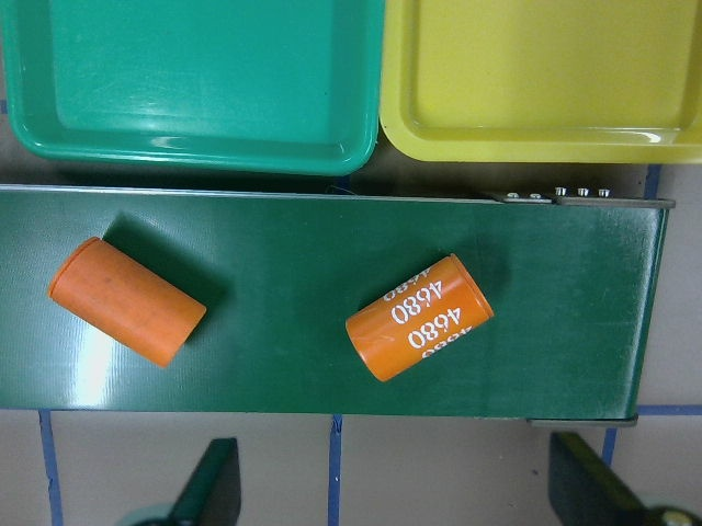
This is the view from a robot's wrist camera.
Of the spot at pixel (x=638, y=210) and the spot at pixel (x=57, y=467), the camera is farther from the spot at pixel (x=57, y=467).
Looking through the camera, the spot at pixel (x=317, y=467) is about 43.8 cm away.
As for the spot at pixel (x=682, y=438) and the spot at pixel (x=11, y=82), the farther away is the spot at pixel (x=682, y=438).
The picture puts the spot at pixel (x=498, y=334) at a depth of 34.2 cm.
